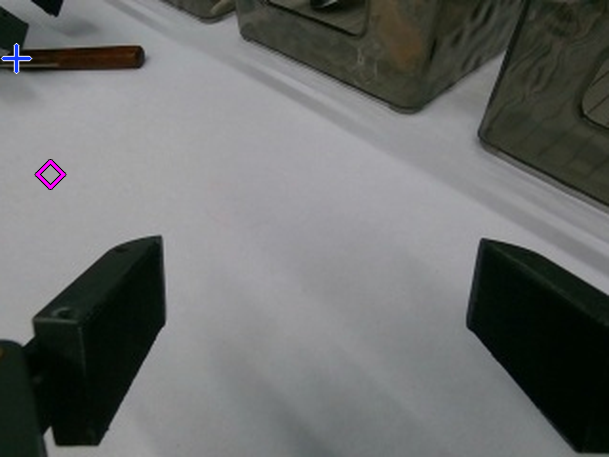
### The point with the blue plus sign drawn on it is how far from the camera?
~27 centimeters

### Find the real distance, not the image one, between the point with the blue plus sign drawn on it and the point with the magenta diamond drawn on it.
~13 centimeters

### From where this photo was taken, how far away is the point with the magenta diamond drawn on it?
~20 centimeters

